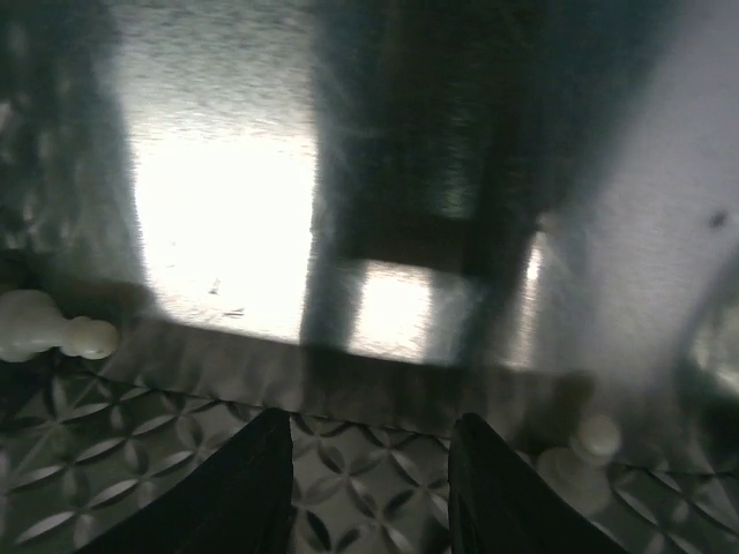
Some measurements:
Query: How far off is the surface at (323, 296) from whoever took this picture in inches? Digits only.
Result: 3.9
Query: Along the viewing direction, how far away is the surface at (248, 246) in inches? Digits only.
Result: 3.7
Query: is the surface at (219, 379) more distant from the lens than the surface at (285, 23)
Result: Yep
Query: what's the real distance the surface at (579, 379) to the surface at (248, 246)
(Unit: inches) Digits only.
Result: 3.1
